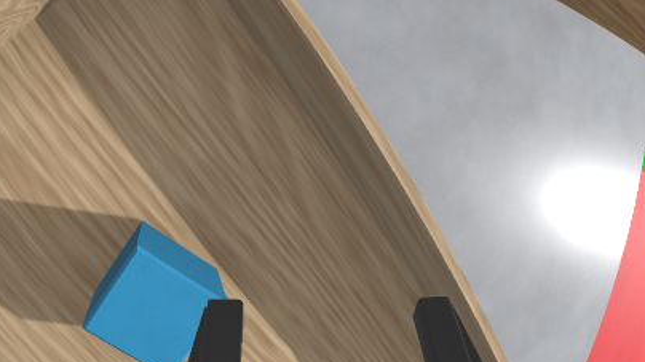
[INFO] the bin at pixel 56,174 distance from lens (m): 0.15
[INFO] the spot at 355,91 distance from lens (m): 0.13
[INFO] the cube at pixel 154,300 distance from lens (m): 0.14
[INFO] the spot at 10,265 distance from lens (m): 0.15
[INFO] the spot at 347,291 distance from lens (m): 0.20
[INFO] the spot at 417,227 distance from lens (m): 0.16
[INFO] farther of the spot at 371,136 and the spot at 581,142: spot at 581,142
